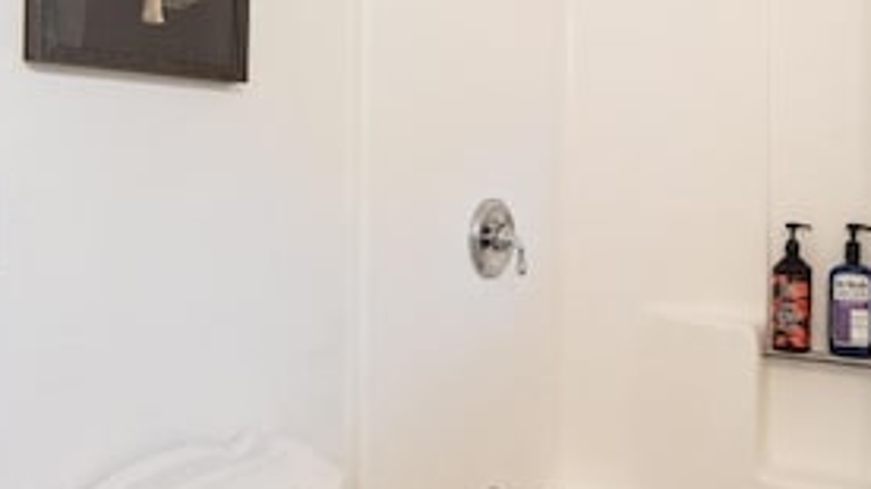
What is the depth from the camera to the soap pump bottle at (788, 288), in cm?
186.1
